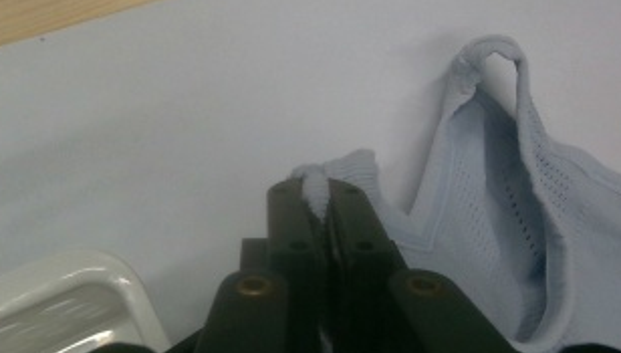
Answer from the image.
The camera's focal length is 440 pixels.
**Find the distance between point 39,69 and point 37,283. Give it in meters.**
roughly 0.14m

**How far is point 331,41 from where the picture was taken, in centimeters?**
roughly 25cm

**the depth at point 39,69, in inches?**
roughly 8in

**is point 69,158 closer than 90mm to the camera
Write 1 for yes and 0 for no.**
0

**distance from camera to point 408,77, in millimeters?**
roughly 255mm

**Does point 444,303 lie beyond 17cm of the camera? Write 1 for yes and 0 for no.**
0

